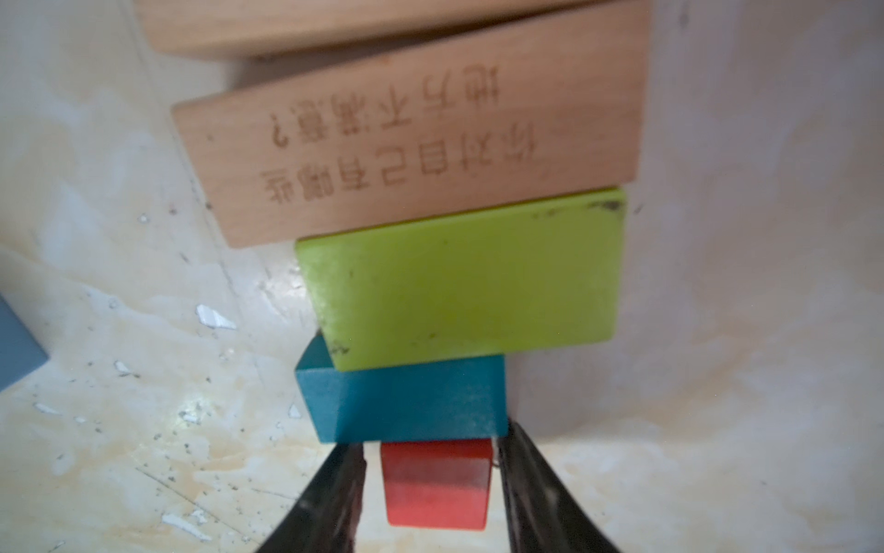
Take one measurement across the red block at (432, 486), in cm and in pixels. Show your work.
Physical size ≈ 3.0 cm
Edges: (384, 489), (489, 484)
Size in pixels = √((489 − 384)² + (489 − 484)²) = 105 px
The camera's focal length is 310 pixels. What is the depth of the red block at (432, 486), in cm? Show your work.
Depth = focal length × physical size / size in pixels = 310 × 3.0 / 105 = 8.9 cm
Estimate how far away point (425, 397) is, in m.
0.075
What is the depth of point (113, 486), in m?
0.119
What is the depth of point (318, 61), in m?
0.061
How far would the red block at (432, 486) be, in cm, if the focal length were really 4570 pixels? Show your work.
Depth = focal length × physical size / size in pixels = 4570 × 3.0 / 105 = 130.6 cm
